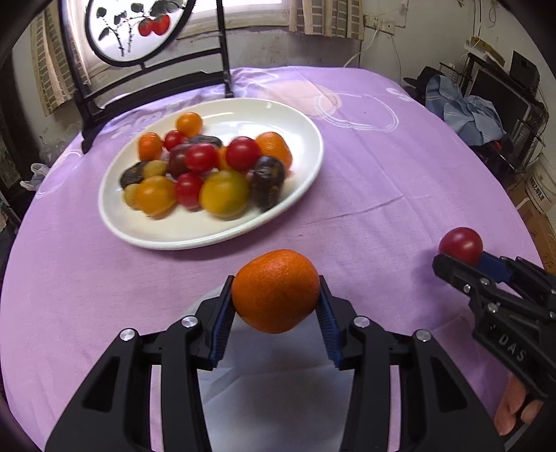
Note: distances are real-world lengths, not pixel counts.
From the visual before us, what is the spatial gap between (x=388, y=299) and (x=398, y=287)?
0.050 ft

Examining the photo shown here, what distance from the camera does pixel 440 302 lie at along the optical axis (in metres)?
0.14

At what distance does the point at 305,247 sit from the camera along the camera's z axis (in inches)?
6.83

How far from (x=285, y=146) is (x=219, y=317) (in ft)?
0.51

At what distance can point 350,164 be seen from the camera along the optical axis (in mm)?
232

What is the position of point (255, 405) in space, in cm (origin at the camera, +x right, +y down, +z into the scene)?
(-1.3, 11.7, 10.6)

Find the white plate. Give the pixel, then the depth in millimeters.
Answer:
[306, 125], 228 millimeters

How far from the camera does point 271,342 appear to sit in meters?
0.13

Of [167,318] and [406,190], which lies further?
[406,190]

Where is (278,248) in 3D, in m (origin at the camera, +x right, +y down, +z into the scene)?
(0.003, 0.015, 0.173)

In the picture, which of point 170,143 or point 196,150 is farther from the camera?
point 170,143

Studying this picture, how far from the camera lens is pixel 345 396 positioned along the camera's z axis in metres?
0.11

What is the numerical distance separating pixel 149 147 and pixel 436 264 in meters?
0.31

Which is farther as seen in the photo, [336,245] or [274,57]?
[274,57]

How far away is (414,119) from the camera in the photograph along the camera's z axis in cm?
30.1

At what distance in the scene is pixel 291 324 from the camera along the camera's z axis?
9.7 cm

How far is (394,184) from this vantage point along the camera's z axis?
21.3 centimetres

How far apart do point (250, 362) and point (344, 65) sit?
3.655 feet
